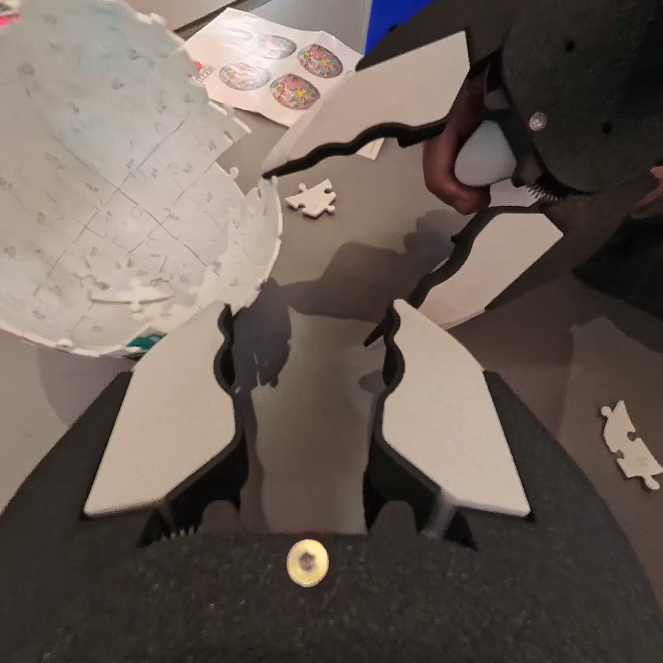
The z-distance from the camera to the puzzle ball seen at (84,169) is one hundred thirty millimetres.
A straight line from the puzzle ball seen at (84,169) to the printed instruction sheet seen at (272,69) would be two hundred fifty-seven millimetres long.
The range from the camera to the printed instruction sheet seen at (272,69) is three hundred nine millimetres.
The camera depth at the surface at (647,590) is fifty-three millimetres.
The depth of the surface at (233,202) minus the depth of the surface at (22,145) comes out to sixty-four millimetres.
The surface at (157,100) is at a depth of one hundred thirty-four millimetres.
